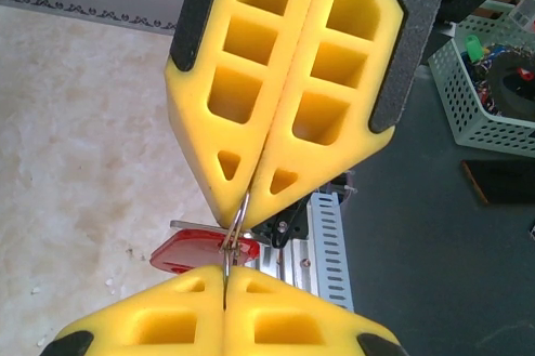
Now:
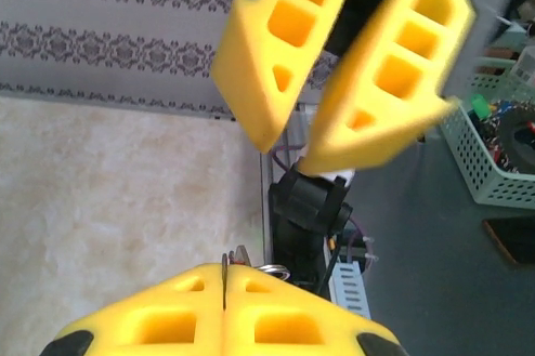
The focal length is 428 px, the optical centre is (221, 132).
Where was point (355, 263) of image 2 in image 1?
[334, 194]
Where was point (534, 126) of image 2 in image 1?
[523, 72]
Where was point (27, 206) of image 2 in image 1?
[0, 116]
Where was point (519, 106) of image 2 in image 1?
[512, 51]
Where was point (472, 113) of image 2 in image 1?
[465, 54]
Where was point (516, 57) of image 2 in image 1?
[515, 2]
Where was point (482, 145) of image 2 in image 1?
[471, 87]
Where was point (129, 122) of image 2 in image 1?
[111, 38]
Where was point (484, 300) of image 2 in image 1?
[454, 235]
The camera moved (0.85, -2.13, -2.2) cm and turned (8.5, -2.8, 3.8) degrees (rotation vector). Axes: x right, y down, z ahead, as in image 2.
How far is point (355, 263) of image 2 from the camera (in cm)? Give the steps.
Match in image 1: (334, 194)
Lens distortion: small
Without the rotation = (334, 194) rotated by (-8.5, 2.8, -3.8) degrees = (367, 253)
Shift in x = 367 - 355 = 12 px
Pixels from centre = 367 - 221 = 146 px
Depth = (focal length * move right - pixels from centre * move ahead) / shift = (428 * 0.85 - 146 * (-2.2)) / 12 = (363.8 - (-321.2)) / 12 = 685 / 12 = 57.1 cm
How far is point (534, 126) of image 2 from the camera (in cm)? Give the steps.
Match in image 1: (523, 72)
Lens distortion: too large to triangulate
Estimated depth ~ 71.6 cm
